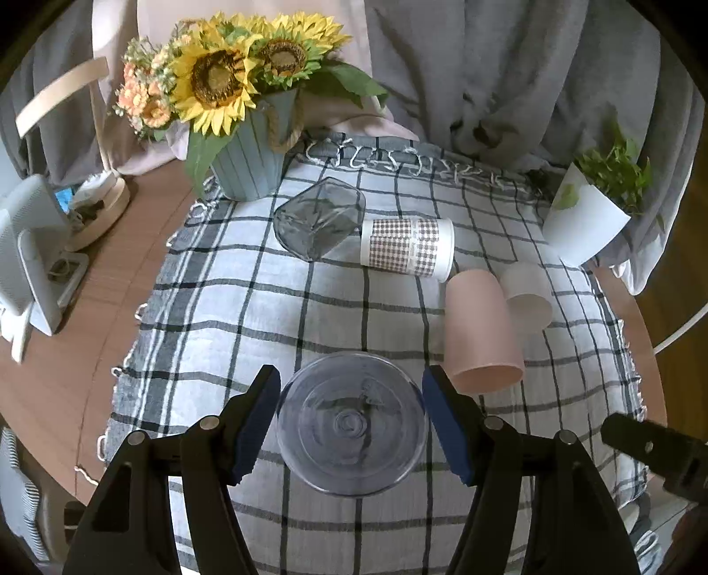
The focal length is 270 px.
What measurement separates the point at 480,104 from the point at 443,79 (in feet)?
0.274

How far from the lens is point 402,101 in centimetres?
40.6

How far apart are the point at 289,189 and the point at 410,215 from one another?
18.1 centimetres

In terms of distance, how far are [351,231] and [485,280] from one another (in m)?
0.170

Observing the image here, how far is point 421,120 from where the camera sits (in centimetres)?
41.7

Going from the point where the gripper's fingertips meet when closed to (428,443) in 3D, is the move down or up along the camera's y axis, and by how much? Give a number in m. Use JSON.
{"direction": "down", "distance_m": 0.089}

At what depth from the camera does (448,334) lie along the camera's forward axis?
229mm

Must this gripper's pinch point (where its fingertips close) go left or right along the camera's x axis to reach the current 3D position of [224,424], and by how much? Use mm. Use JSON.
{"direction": "left", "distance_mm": 39}

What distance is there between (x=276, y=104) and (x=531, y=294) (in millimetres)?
342

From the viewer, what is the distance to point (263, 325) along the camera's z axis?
25.1 cm

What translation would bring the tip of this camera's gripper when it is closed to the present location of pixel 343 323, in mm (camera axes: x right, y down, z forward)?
(-7, -12, 131)

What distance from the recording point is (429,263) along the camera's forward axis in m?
0.263

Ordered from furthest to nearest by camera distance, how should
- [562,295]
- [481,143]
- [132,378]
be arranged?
1. [481,143]
2. [562,295]
3. [132,378]

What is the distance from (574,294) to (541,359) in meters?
0.166

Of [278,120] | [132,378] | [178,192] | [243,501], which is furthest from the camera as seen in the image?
[178,192]

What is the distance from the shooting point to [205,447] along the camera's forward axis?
6.0 centimetres

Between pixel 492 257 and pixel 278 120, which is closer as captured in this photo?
pixel 278 120

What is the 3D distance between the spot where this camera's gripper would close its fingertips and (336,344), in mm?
119

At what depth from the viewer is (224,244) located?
303mm

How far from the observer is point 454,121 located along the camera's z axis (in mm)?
371

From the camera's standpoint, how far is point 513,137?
0.342 metres

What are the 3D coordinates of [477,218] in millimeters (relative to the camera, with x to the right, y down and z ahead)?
(201, -131, 387)

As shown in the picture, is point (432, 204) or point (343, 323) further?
point (432, 204)

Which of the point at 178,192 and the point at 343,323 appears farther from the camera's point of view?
the point at 178,192

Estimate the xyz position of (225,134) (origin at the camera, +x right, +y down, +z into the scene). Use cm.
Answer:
(-11.4, -15.1, 19.3)

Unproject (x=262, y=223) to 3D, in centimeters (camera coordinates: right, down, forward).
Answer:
(-11.4, -9.9, 32.9)

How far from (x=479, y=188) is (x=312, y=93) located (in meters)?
0.338
